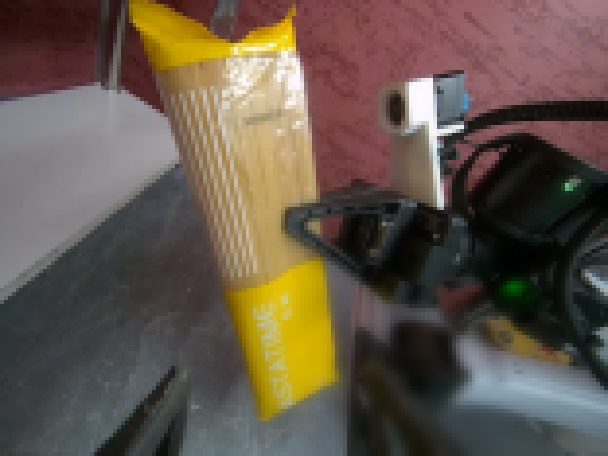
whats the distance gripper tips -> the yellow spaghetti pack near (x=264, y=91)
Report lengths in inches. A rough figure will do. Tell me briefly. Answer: The fingertips are 5 in from the yellow spaghetti pack near (x=264, y=91).
